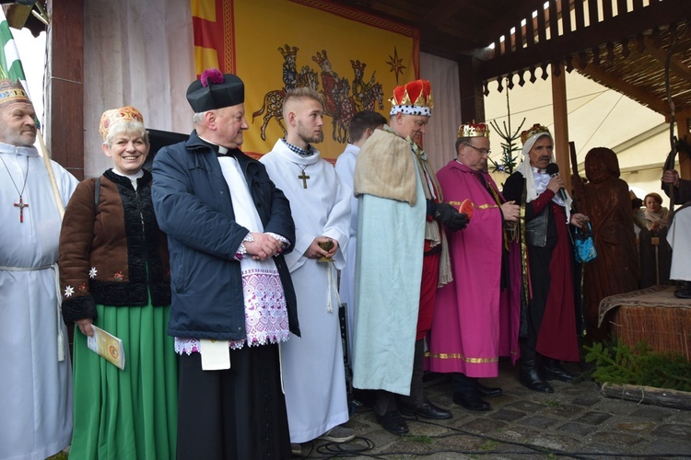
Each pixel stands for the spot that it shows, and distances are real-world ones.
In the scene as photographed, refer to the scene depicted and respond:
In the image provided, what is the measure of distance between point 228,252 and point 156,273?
1.91 ft

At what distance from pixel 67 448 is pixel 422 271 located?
2.26 meters

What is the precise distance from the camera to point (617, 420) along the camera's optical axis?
3.55m

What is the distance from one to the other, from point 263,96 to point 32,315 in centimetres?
264

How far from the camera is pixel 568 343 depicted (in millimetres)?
4473

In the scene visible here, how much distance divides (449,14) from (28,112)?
417cm

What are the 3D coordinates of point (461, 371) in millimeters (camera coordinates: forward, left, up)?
(3822, -760, -929)

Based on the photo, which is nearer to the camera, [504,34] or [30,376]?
[30,376]

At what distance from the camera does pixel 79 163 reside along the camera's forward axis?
3721mm

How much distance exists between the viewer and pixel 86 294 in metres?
2.60

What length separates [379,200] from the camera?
3.44 metres

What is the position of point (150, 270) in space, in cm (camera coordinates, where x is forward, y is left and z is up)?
(272, 91, -19)

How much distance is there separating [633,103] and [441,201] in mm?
12109

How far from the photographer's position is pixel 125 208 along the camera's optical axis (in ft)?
8.96

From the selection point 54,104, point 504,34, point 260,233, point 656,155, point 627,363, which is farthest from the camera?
point 656,155

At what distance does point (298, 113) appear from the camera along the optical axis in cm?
320

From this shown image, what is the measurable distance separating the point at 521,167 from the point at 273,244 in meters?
2.88

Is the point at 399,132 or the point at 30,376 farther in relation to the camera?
the point at 399,132

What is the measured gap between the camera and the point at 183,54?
14.5 ft

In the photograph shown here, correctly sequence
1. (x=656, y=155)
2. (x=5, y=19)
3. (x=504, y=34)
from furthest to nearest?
(x=656, y=155), (x=504, y=34), (x=5, y=19)

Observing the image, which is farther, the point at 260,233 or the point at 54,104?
the point at 54,104

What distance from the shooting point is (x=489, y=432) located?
3332 millimetres

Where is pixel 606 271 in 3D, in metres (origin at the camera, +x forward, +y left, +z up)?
(5.54, -2.49, -0.40)
